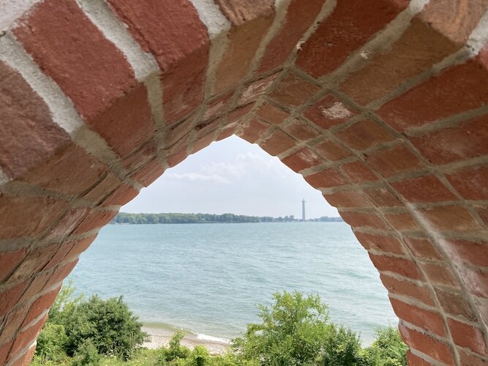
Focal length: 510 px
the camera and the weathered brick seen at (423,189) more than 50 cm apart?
yep
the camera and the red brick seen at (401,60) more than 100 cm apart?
nope
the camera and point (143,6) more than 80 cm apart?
nope
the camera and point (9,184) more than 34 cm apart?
yep
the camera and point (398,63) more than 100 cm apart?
nope
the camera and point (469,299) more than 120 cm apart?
nope
